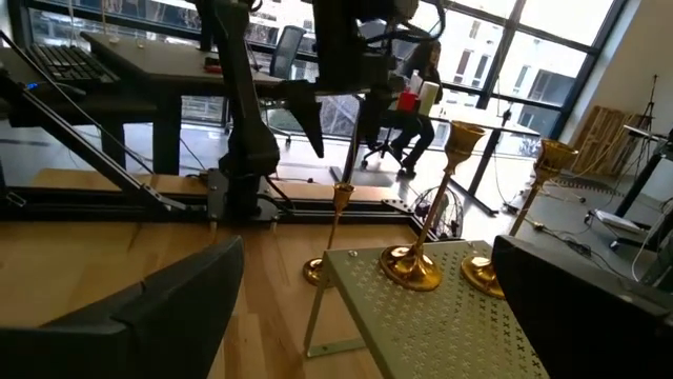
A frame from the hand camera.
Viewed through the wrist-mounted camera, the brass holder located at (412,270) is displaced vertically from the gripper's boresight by 14.3 centimetres down.
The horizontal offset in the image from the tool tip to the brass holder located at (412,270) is 6.0 centimetres to the right.
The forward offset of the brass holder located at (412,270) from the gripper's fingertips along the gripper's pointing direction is 19.9 centimetres.
